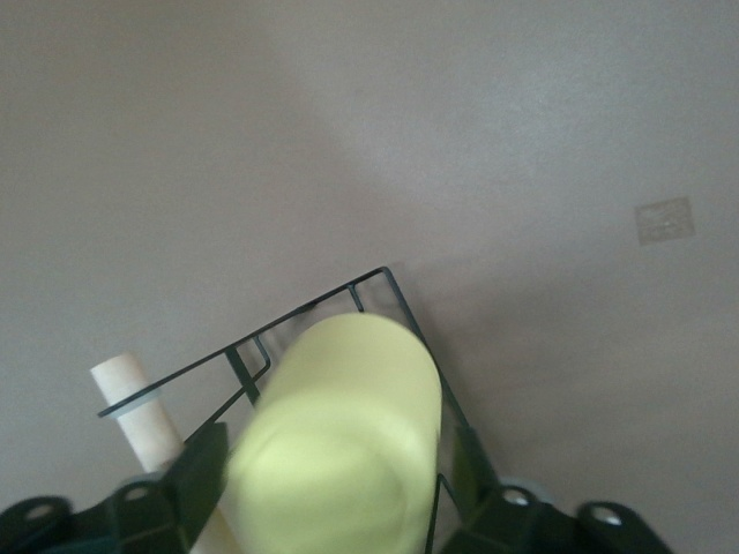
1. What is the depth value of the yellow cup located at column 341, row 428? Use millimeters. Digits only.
131
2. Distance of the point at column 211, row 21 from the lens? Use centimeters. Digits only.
30.2
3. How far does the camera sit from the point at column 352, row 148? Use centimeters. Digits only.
29.3
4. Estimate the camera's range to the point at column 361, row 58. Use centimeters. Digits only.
28.5
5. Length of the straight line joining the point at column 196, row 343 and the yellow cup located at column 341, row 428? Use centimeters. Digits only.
23.4
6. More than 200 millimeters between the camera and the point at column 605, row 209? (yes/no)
yes
